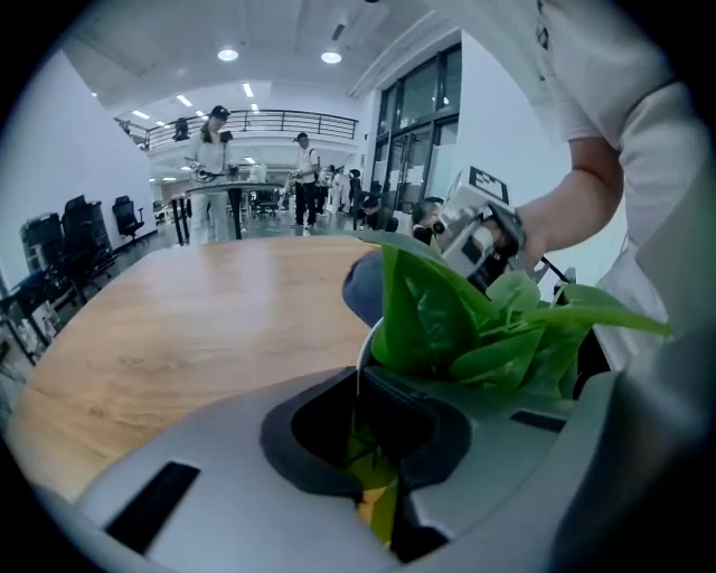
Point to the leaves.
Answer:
(421, 311)

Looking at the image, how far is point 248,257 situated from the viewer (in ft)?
1.570

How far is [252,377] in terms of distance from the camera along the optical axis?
0.164m

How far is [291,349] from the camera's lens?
21.0 cm

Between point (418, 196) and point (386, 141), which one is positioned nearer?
point (418, 196)

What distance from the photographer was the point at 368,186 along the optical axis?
17.109 feet

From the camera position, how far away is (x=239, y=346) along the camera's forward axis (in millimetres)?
200

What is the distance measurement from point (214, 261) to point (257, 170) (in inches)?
51.15

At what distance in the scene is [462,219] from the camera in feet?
0.548

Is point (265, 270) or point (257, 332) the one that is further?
point (265, 270)

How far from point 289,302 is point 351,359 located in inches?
6.61

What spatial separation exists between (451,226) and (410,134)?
4808 millimetres

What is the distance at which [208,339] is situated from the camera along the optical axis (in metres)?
0.197

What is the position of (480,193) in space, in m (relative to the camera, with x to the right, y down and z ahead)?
(0.125, -0.094, 0.139)

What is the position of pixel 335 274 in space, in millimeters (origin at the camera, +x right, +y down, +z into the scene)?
(-60, -25, 428)

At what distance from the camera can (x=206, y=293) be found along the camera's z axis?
29.1 centimetres

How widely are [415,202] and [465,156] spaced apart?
1.601 m

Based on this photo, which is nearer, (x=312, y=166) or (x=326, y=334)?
(x=326, y=334)
